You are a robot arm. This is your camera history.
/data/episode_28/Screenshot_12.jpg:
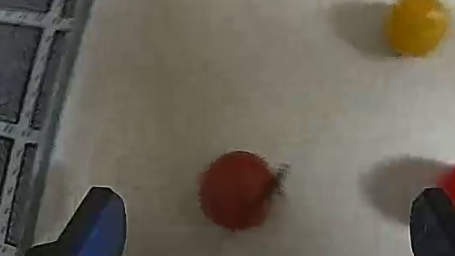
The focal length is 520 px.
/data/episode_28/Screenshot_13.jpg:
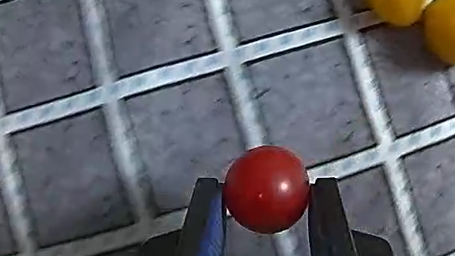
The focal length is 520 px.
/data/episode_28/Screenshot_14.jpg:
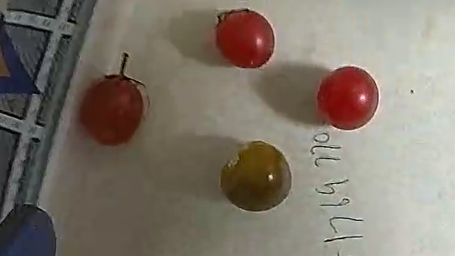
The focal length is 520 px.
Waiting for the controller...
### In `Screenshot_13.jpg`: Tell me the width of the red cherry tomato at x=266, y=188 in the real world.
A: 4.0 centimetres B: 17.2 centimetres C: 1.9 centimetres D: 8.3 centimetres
C: 1.9 centimetres

